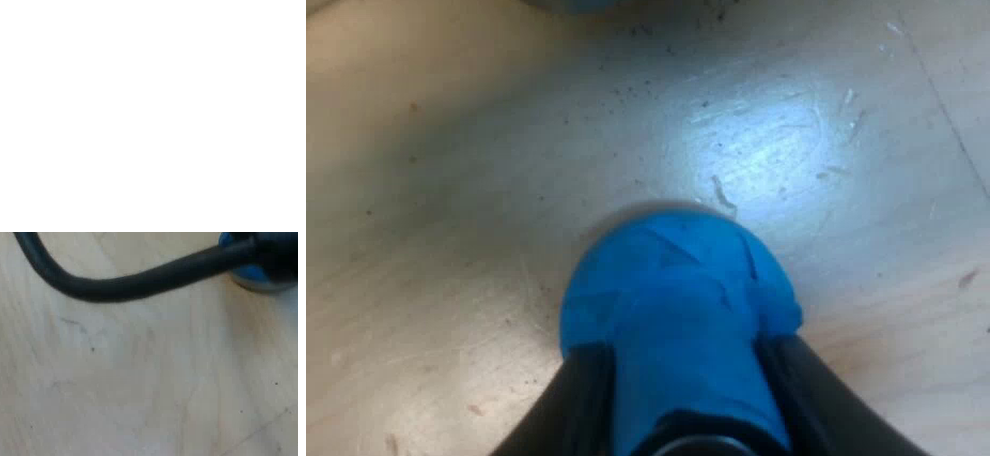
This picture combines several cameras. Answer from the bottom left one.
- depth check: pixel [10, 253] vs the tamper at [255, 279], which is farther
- pixel [10, 253]
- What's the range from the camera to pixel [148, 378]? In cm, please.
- I'd say 25.3 cm.
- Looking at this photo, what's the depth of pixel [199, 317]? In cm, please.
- 26.5 cm from the camera.
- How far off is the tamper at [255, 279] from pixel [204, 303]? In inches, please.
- About 1.1 in apart.
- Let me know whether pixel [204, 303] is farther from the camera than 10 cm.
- yes
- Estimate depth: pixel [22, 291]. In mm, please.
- Somewhere near 311 mm.
